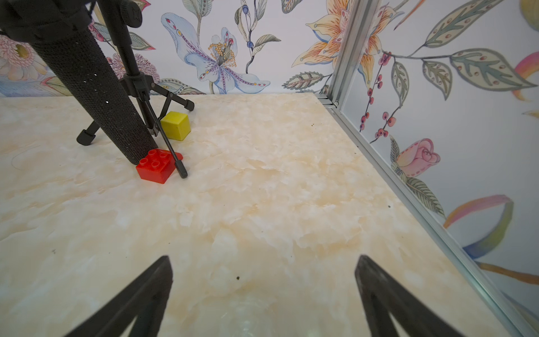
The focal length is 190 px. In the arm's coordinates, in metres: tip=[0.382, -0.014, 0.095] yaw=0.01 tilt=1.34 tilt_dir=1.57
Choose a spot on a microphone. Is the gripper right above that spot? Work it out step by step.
Microphone: pixel (96, 96)
Going straight down, the gripper lands at: (257, 317)
Offset right in the image ~ -0.156 m
Offset up in the image ~ 0.124 m
Image right, in the arm's axes = (cos(yaw), sin(yaw)) = (cos(0.01), sin(0.01)) = (1.000, 0.010)
Image up, in the arm's axes = (-sin(yaw), cos(yaw)) = (-0.010, 1.000)
Move = offset right * image right + offset up * image up = -0.156 * (1.000, 0.010) + 0.124 * (-0.010, 1.000) = (-0.157, 0.122) m
Target = tip + move = (0.382, -0.014) + (-0.157, 0.122) = (0.225, 0.108) m
Distance to move = sqrt((-0.157)**2 + 0.122**2) = 0.199 m
Lined up (within 0.02 m)? 0.199 >= 0.02, so no
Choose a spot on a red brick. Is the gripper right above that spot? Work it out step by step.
Red brick: pixel (157, 166)
Going straight down, the gripper lands at: (257, 317)
Offset right in the image ~ -0.124 m
Offset up in the image ~ 0.126 m
Image right, in the arm's axes = (cos(yaw), sin(yaw)) = (cos(0.01), sin(0.01)) = (1.000, 0.010)
Image up, in the arm's axes = (-sin(yaw), cos(yaw)) = (-0.010, 1.000)
Move = offset right * image right + offset up * image up = -0.124 * (1.000, 0.010) + 0.126 * (-0.010, 1.000) = (-0.125, 0.125) m
Target = tip + move = (0.382, -0.014) + (-0.125, 0.125) = (0.257, 0.111) m
Distance to move = sqrt((-0.125)**2 + 0.125**2) = 0.177 m
Lined up (within 0.02 m)? 0.177 >= 0.02, so no
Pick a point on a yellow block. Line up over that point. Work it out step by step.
Yellow block: pixel (175, 125)
Going straight down, the gripper lands at: (257, 317)
Offset right in the image ~ -0.130 m
Offset up in the image ~ 0.204 m
Image right, in the arm's axes = (cos(yaw), sin(yaw)) = (cos(0.01), sin(0.01)) = (1.000, 0.010)
Image up, in the arm's axes = (-sin(yaw), cos(yaw)) = (-0.010, 1.000)
Move = offset right * image right + offset up * image up = -0.130 * (1.000, 0.010) + 0.204 * (-0.010, 1.000) = (-0.132, 0.203) m
Target = tip + move = (0.382, -0.014) + (-0.132, 0.203) = (0.250, 0.189) m
Distance to move = sqrt((-0.132)**2 + 0.203**2) = 0.242 m
Lined up before the move (within 0.02 m)? 0.242 >= 0.02, so no
